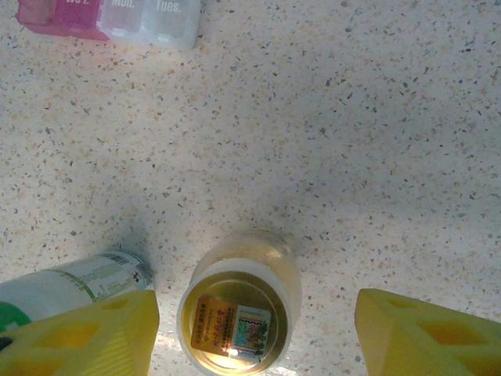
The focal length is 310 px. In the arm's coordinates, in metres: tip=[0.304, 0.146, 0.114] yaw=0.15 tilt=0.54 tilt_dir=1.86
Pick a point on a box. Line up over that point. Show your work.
Box: pixel (117, 19)
Where the gripper would land: (258, 297)
Error right in the image ≈ -0.091 m
Error up in the image ≈ 0.148 m
Image right, in the arm's axes = (cos(yaw), sin(yaw)) = (cos(0.15), sin(0.15)) = (0.989, 0.149)
Image up, in the arm's axes = (-sin(yaw), cos(yaw)) = (-0.149, 0.989)
Move = error right × image right + error up × image up = -0.091 × (0.989, 0.149) + 0.148 × (-0.149, 0.989) = (-0.112, 0.133) m
Goal = tip + move = (0.304, 0.146) + (-0.112, 0.133) = (0.192, 0.279) m
Length of the move = √((-0.112)² + 0.133²) = 0.174 m
Already lined up (within 0.02 m)? 0.174 ≥ 0.02, so no
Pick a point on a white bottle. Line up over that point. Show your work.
White bottle: pixel (71, 286)
Where the gripper would land: (258, 297)
Error right in the image ≈ -0.086 m
Error up in the image ≈ -0.004 m
Image right, in the arm's axes = (cos(yaw), sin(yaw)) = (cos(0.15), sin(0.15)) = (0.989, 0.149)
Image up, in the arm's axes = (-sin(yaw), cos(yaw)) = (-0.149, 0.989)
Move = error right × image right + error up × image up = -0.086 × (0.989, 0.149) + (-0.004) × (-0.149, 0.989) = (-0.084, -0.017) m
Goal = tip + move = (0.304, 0.146) + (-0.084, -0.017) = (0.220, 0.129) m
Length of the move = √((-0.084)² + (-0.017)²) = 0.086 m
Already lined up (within 0.02 m)? 0.086 ≥ 0.02, so no
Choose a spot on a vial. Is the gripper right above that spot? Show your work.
Vial: pixel (239, 313)
Where the gripper would land: (258, 297)
Error right in the image ≈ -0.007 m
Error up in the image ≈ -0.006 m
Image right, in the arm's axes = (cos(yaw), sin(yaw)) = (cos(0.15), sin(0.15)) = (0.989, 0.149)
Image up, in the arm's axes = (-sin(yaw), cos(yaw)) = (-0.149, 0.989)
Move = error right × image right + error up × image up = -0.007 × (0.989, 0.149) + (-0.006) × (-0.149, 0.989) = (-0.006, -0.007) m
Goal = tip + move = (0.304, 0.146) + (-0.006, -0.007) = (0.298, 0.139) m
Length of the move = √((-0.006)² + (-0.007)²) = 0.009 m
Lined up (within 0.02 m)? 0.009 < 0.02, so yes
